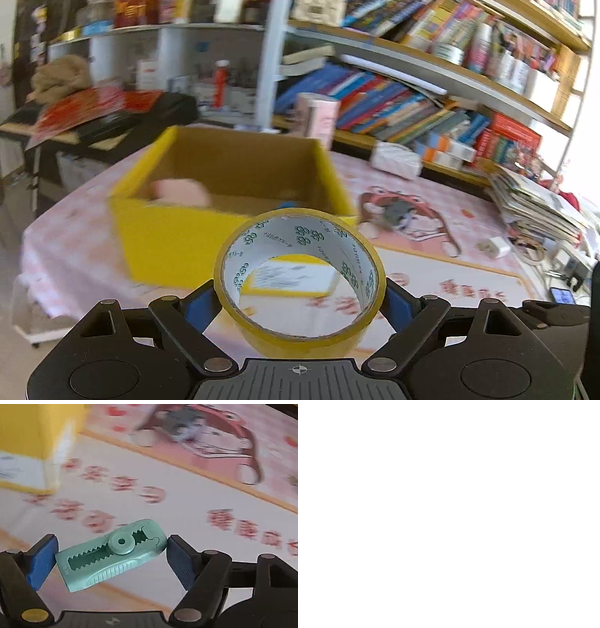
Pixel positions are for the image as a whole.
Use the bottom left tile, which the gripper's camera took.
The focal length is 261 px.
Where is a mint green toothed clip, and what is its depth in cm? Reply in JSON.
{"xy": [112, 555], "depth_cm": 12.6}
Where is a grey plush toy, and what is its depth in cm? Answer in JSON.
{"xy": [181, 422], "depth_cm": 35.9}
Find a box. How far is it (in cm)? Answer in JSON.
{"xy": [37, 420], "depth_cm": 22.2}
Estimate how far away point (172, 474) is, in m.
0.339
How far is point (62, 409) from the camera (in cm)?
27.2
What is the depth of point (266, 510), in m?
0.306
